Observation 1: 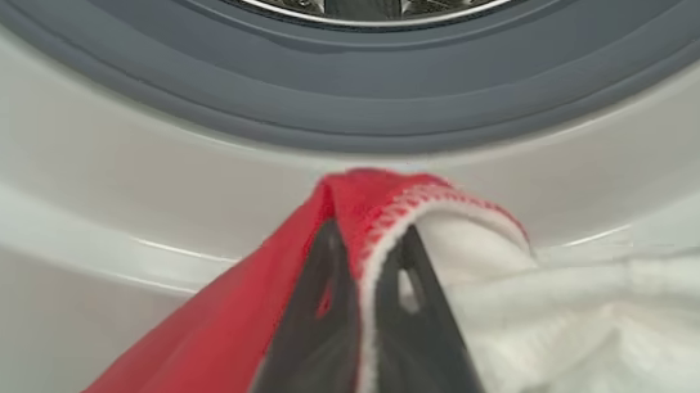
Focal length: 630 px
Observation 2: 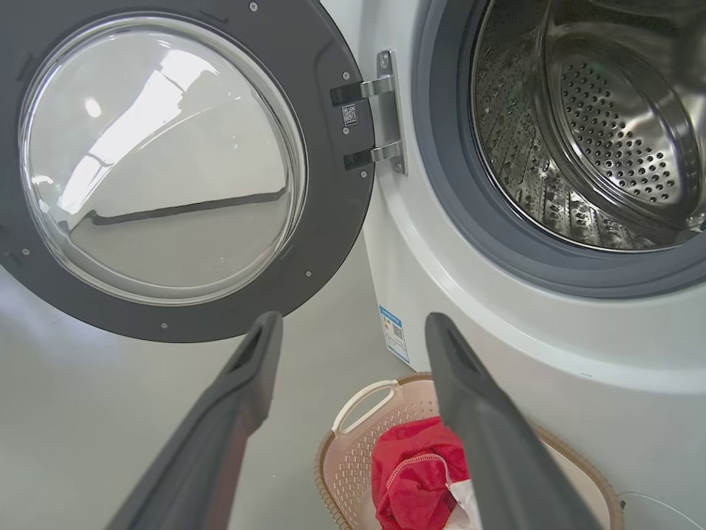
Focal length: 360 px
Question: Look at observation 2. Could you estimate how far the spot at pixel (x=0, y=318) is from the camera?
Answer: 1145 millimeters

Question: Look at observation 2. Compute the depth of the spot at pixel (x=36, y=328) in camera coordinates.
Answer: 1045 millimeters

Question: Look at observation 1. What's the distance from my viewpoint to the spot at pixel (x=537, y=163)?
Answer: 248 millimeters

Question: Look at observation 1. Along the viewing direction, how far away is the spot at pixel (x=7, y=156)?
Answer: 229 millimeters

